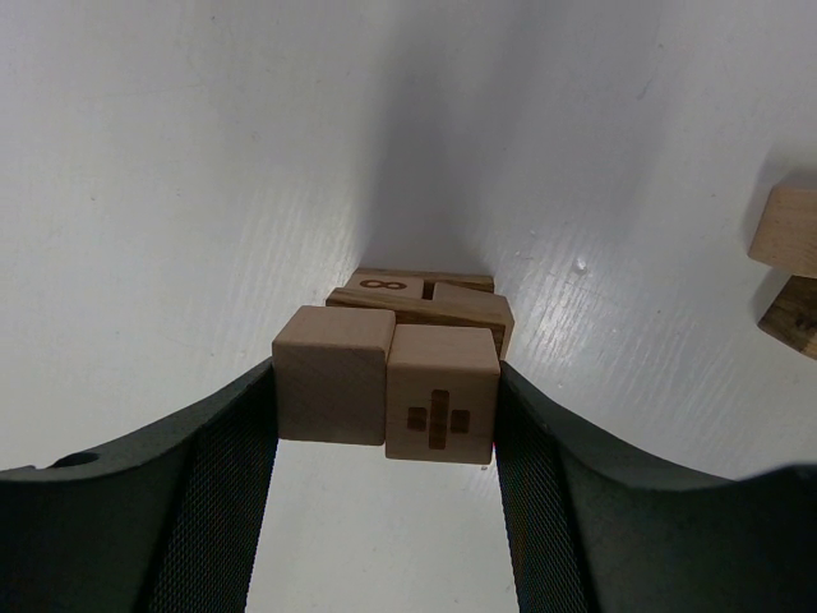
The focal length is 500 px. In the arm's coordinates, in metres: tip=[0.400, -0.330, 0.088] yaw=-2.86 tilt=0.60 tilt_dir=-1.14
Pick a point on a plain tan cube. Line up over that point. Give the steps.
Plain tan cube: at (329, 351)
Spot straight below the gripper: (386, 369)
Offset right in the image ≈ -0.012 m
Offset up in the image ≈ 0.012 m
Image right, in the arm's axes = (cos(yaw), sin(yaw)) = (cos(-2.86), sin(-2.86)) = (-0.961, -0.278)
Image up, in the arm's axes = (-sin(yaw), cos(yaw)) = (0.278, -0.961)
Move = offset right * image right + offset up * image up = -0.012 * (-0.961, -0.278) + 0.012 * (0.278, -0.961) = (0.015, -0.008) m
Target = tip + move = (0.400, -0.330) + (0.015, -0.008) = (0.415, -0.338) m
Distance to move = sqrt(0.015^2 + (-0.008)^2) = 0.017 m
Lined up before the move (within 0.02 m)? 0.017 < 0.02, so yes
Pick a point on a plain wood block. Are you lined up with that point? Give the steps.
Plain wood block: at (784, 243)
Spot straight below the gripper: (386, 369)
Offset right in the image ≈ 0.141 m
Offset up in the image ≈ 0.032 m
Image right, in the arm's axes = (cos(yaw), sin(yaw)) = (cos(-2.86), sin(-2.86)) = (-0.961, -0.278)
Image up, in the arm's axes = (-sin(yaw), cos(yaw)) = (0.278, -0.961)
Move = offset right * image right + offset up * image up = 0.141 * (-0.961, -0.278) + 0.032 * (0.278, -0.961) = (-0.127, -0.070) m
Target = tip + move = (0.400, -0.330) + (-0.127, -0.070) = (0.273, -0.400) m
Distance to move = sqrt((-0.127)^2 + (-0.070)^2) = 0.145 m
Lined up (within 0.02 m)? 0.145 >= 0.02, so no
